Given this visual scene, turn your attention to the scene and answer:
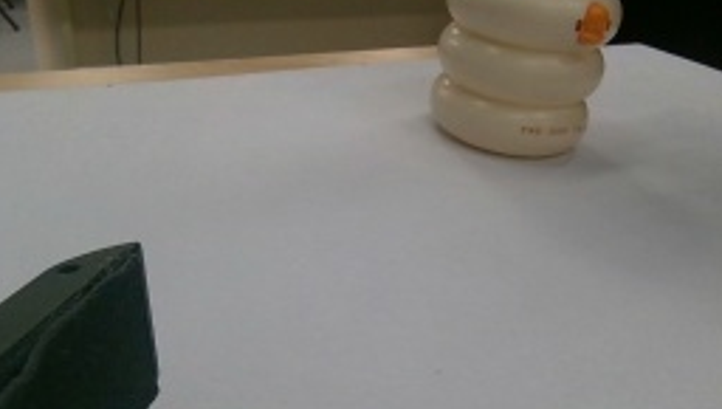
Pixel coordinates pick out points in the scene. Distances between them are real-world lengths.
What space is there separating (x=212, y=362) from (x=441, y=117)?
0.24m

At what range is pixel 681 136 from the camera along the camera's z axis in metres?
0.44

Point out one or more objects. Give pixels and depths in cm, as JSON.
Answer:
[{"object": "holder", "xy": [523, 57], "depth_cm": 34.6}]

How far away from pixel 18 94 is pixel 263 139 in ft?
0.50

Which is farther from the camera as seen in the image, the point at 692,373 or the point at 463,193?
the point at 463,193

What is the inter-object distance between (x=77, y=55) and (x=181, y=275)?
4.733 ft

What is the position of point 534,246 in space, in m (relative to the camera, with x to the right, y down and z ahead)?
(0.081, 0.020, 0.283)

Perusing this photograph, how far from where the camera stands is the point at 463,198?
319 millimetres

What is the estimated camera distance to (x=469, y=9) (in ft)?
1.16

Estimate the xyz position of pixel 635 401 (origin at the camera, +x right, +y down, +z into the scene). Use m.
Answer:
(0.093, 0.067, 0.199)

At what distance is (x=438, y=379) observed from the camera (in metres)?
0.20

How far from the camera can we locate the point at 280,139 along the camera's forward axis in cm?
36.3

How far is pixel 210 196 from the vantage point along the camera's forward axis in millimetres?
295

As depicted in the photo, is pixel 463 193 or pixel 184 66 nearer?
pixel 463 193

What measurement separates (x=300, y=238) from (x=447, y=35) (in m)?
0.18

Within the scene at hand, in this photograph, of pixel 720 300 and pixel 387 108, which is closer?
pixel 720 300

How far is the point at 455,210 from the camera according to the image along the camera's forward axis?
30.7cm

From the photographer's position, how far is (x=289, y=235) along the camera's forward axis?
27.0cm
